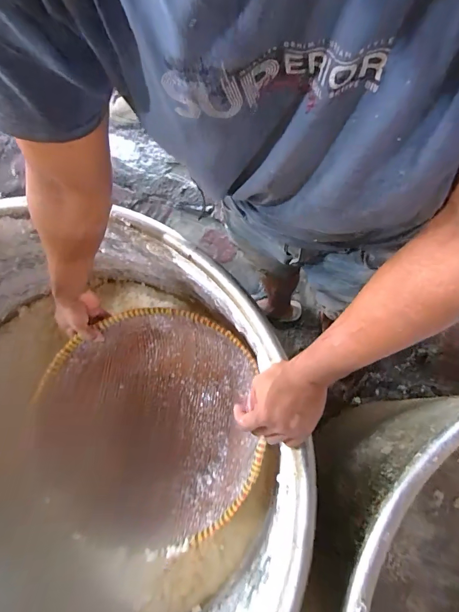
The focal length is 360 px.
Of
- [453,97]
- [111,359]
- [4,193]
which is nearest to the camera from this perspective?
[453,97]

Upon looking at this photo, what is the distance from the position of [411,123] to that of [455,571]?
1386 millimetres

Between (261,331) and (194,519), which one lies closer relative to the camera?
(261,331)

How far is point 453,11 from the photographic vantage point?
0.488 ft

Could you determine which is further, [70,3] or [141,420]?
[141,420]

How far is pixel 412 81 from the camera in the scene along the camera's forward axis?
178mm

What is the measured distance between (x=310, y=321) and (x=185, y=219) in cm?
65.8

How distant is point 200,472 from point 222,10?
0.746 metres

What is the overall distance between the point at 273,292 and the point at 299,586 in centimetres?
78.0

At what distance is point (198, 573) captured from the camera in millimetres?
732

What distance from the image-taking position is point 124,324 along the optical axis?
2.369 ft

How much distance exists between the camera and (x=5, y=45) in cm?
24.5

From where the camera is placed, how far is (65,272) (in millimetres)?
531

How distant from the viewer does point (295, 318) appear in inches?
52.62

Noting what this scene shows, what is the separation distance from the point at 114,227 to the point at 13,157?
1.292 meters

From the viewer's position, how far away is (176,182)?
1476 mm

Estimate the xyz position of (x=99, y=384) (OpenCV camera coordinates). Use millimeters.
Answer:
(-273, 164, 759)

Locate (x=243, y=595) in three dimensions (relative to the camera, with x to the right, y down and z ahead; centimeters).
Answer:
(2.2, 47.9, 60.1)

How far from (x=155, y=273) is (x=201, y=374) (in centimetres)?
24.1

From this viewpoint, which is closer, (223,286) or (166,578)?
(223,286)

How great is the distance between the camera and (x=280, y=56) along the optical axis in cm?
20.9

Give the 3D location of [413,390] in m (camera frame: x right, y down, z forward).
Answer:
(0.632, 0.290, 1.248)

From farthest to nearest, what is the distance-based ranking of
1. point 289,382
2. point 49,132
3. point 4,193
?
point 4,193 → point 289,382 → point 49,132
